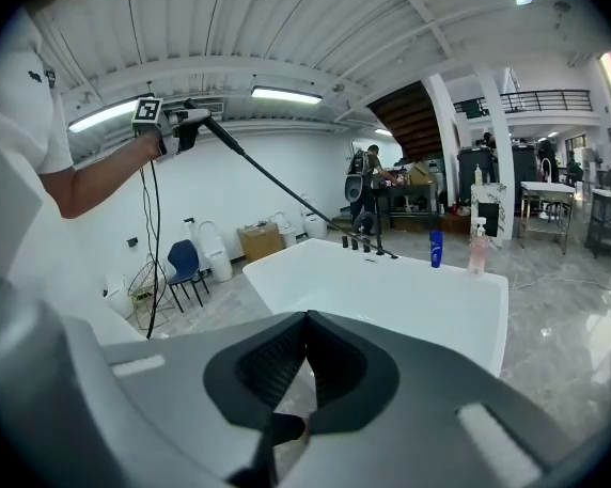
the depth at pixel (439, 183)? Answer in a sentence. It's roughly 2.46 m from the lens.
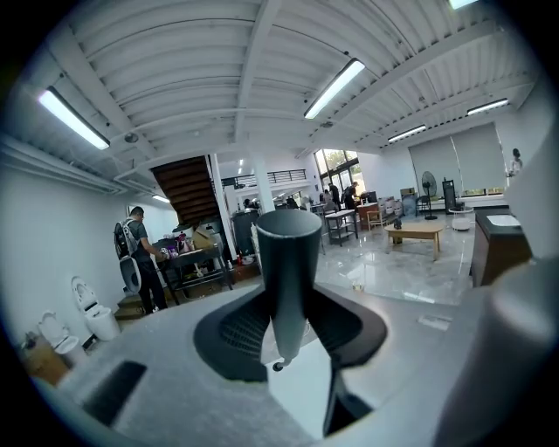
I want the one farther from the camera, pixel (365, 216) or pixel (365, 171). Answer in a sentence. Pixel (365, 171) is more distant.
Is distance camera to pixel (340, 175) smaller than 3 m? no
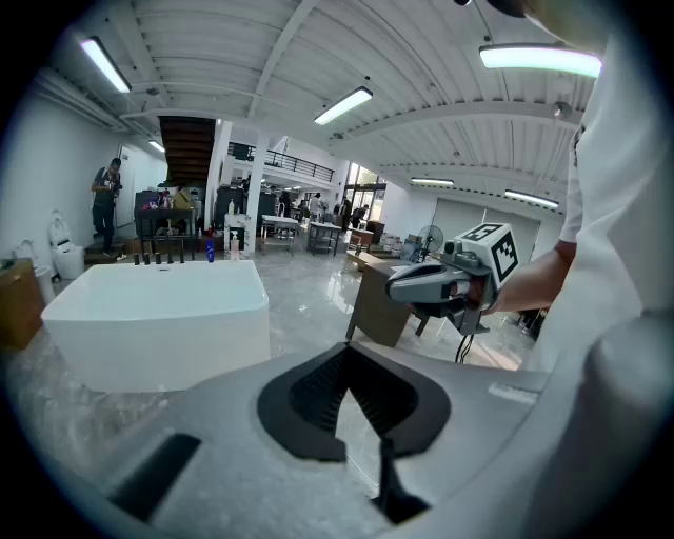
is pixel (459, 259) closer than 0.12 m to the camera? no
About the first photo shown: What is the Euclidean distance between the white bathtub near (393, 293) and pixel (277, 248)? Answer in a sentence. That's roughly 2.14 m.
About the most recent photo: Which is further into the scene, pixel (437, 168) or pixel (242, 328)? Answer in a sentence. Pixel (437, 168) sits farther back.
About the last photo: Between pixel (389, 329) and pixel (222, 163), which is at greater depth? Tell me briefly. Looks like pixel (222, 163).
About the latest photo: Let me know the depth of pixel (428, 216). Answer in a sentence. It's 5.39 m away.
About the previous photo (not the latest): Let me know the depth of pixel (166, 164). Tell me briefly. Close to 2.24 m.
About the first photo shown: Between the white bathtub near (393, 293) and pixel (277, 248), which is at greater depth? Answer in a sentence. My answer is pixel (277, 248).
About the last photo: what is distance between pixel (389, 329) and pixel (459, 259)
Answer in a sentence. I'd say 1.13 m.
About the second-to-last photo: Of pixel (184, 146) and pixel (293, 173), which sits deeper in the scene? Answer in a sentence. Pixel (293, 173) is further away.
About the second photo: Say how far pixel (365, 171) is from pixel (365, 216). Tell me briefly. Roughly 2.98 m.
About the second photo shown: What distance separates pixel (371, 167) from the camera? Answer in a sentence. Its depth is about 5.12 m.
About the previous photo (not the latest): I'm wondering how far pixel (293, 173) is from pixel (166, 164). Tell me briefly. Roughly 4.88 m in a straight line.
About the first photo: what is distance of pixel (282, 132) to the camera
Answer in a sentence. The camera is 3.23 m from pixel (282, 132).
